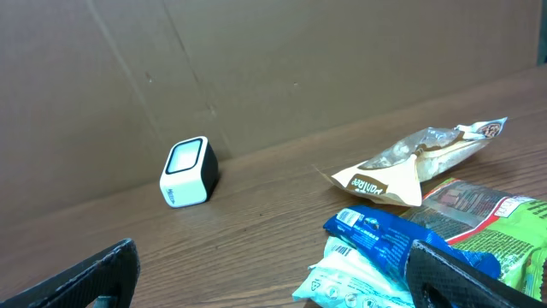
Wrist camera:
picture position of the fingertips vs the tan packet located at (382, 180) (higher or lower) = lower
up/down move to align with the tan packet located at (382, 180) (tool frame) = down by 9.9 centimeters
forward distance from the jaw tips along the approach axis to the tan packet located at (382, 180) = 22.2 centimeters
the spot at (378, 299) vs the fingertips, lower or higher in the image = lower
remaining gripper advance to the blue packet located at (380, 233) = 12.9 centimeters
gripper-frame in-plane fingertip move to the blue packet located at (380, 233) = right by 10.0 centimeters, down by 10.2 centimeters
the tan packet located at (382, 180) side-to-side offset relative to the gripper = right by 13.4 centimeters
